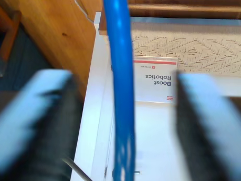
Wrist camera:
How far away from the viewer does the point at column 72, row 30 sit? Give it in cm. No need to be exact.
234 centimetres
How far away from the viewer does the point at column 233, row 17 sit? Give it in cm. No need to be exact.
179 centimetres
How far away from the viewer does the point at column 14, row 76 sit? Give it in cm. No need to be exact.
226 centimetres
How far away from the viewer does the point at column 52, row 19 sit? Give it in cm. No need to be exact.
225 centimetres
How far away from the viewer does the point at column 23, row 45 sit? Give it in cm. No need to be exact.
240 centimetres
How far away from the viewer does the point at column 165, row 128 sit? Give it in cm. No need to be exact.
168 centimetres
